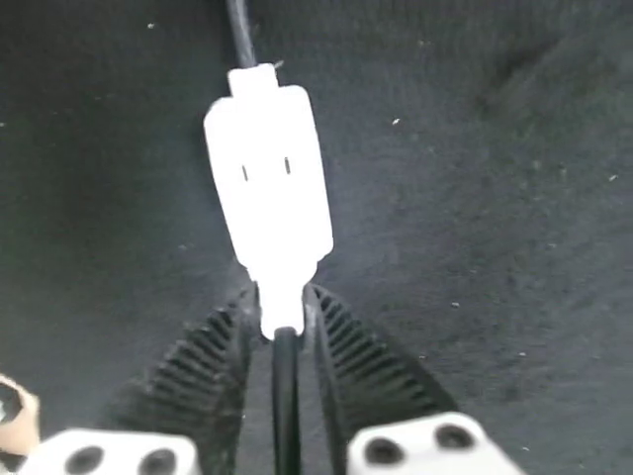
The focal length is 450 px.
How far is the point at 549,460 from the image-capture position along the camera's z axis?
0.655ft

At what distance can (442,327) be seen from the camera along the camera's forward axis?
0.548 ft

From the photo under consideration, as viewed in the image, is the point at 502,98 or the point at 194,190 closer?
the point at 502,98

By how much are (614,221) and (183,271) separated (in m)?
0.144

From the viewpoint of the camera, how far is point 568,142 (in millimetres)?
130

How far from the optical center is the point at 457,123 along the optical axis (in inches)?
5.11

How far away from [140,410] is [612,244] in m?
0.146

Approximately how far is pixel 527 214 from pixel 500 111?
0.116 ft

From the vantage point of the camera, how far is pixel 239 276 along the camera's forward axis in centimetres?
16.3

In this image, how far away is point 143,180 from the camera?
147 millimetres

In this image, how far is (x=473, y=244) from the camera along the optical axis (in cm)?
14.9

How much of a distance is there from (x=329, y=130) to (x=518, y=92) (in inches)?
2.09

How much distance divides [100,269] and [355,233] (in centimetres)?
9.4

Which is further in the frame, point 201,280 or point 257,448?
point 257,448

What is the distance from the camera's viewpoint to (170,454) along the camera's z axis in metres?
0.072

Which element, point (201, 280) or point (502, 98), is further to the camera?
point (201, 280)

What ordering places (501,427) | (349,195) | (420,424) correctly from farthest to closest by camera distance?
(501,427) → (349,195) → (420,424)

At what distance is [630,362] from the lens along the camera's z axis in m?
0.169

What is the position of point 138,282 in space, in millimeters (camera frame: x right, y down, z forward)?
(-64, 19, 167)

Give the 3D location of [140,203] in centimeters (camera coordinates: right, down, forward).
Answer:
(-5.7, -0.9, 15.1)

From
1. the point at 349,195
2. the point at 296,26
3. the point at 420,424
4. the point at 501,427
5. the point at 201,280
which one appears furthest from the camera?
the point at 501,427

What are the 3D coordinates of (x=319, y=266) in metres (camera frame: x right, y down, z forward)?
(0.003, 0.013, 0.158)
